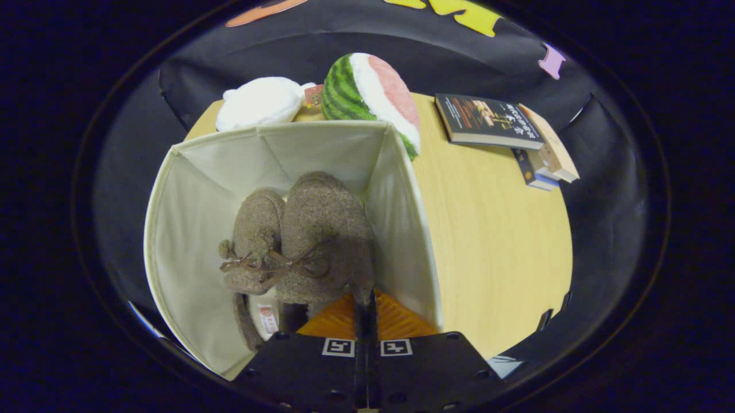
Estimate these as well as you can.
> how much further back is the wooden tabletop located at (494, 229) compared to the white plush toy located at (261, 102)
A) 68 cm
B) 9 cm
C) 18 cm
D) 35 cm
B
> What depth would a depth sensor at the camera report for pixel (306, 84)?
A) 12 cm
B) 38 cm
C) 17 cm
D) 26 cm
D
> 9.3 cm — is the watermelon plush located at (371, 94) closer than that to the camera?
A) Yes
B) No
B
